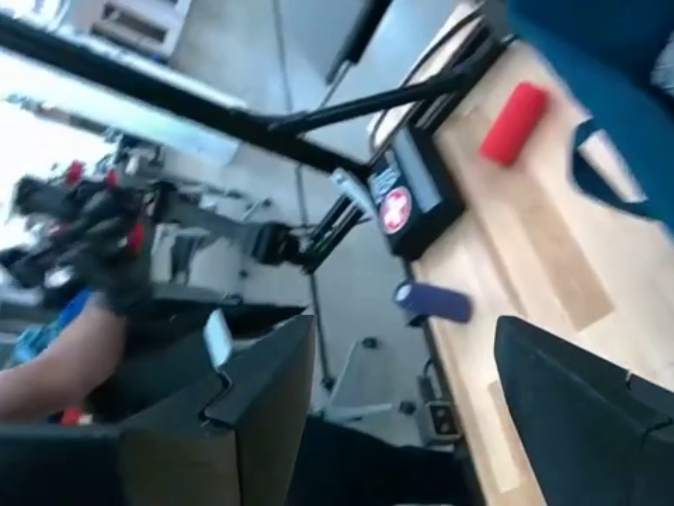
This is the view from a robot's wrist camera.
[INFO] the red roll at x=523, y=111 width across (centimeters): 4.4
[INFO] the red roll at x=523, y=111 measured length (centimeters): 10.2
